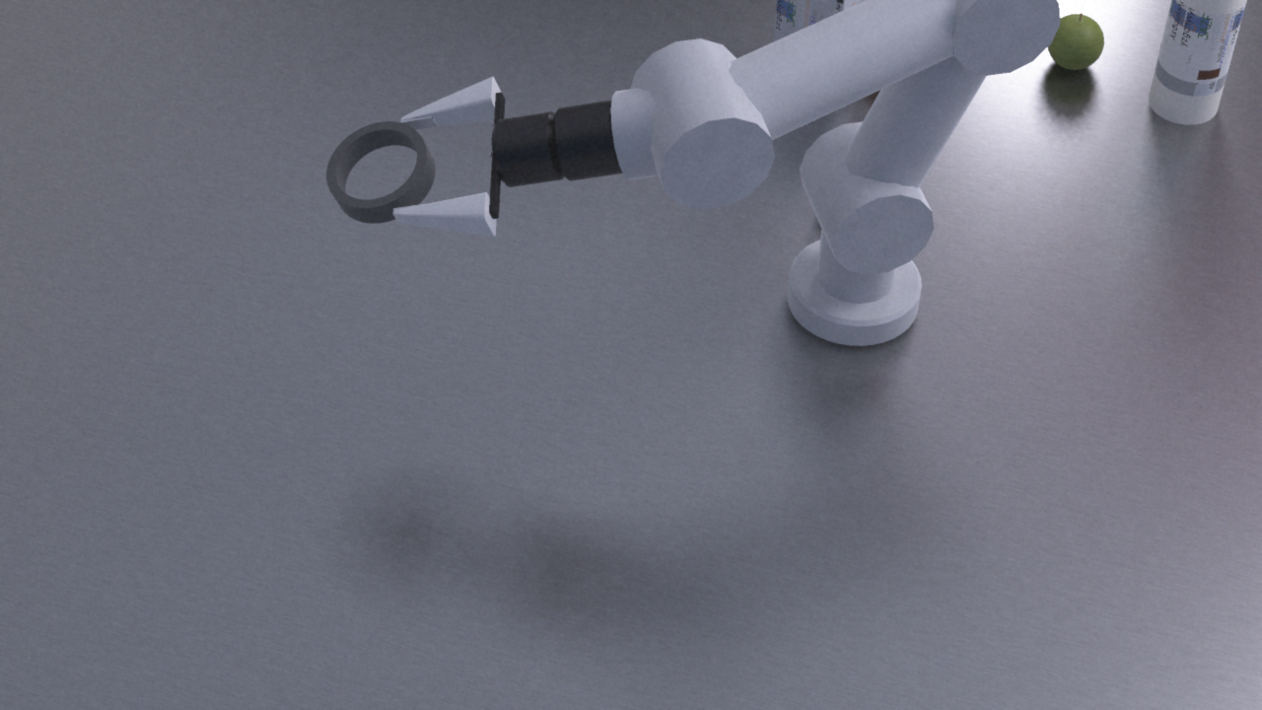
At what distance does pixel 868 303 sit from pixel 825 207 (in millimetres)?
128

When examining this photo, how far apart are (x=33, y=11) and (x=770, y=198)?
88.0 cm

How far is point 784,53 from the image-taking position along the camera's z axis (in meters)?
1.930

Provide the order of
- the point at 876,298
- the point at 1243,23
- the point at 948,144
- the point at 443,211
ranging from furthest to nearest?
the point at 1243,23, the point at 948,144, the point at 876,298, the point at 443,211

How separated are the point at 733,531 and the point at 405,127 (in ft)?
1.536

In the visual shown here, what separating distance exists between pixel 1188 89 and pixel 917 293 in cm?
44.5

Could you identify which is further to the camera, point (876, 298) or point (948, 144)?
point (948, 144)

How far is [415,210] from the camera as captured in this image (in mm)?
1956

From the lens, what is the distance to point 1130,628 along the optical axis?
198.1 cm

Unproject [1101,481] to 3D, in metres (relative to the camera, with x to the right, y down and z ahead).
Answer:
(0.439, 0.118, 2.101)

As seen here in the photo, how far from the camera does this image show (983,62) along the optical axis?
6.562 ft

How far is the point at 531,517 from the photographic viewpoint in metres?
2.055

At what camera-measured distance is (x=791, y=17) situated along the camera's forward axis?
96.96 inches

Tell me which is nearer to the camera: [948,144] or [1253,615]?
[1253,615]

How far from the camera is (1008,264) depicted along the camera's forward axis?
7.563 feet

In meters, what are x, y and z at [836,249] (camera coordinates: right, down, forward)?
(0.194, -0.099, 2.124)

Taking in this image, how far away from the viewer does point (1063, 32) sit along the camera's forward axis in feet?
8.191

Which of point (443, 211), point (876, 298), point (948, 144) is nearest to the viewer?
point (443, 211)

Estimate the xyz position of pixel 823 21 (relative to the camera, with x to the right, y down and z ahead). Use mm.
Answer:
(168, -291, 1961)

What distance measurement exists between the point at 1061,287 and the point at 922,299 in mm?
145

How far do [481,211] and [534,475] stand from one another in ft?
0.945

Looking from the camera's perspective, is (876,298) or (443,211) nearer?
(443,211)

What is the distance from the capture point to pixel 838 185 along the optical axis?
212.1 centimetres
